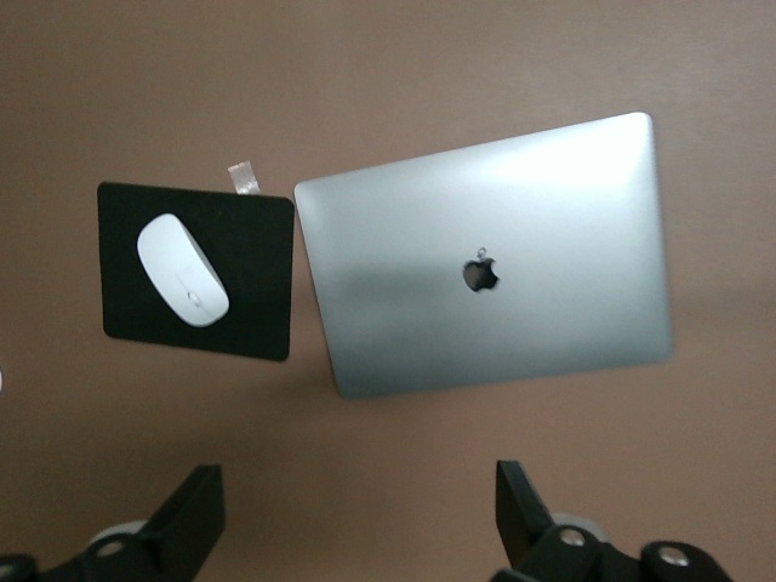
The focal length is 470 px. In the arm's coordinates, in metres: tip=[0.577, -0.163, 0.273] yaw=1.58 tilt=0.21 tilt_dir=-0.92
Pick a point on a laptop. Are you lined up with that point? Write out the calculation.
Laptop: at (497, 261)
Where the gripper would land: (430, 301)
Error right in the picture ≈ 0.058 m
Error up in the picture ≈ 0.036 m
Picture right, in the arm's axes = (cos(yaw), sin(yaw)) = (cos(1.58), sin(1.58)) = (-0.009, 1.000)
Picture up, in the arm's axes = (-sin(yaw), cos(yaw)) = (-1.000, -0.009)
Move = error right × picture right + error up × picture up = 0.058 × (-0.009, 1.000) + 0.036 × (-1.000, -0.009) = (-0.037, 0.058) m
Target = tip + move = (0.577, -0.163) + (-0.037, 0.058) = (0.540, -0.105) m
Length of the move = √((-0.037)² + 0.058²) = 0.069 m
Lined up (within 0.02 m)? 0.069 ≥ 0.02, so no
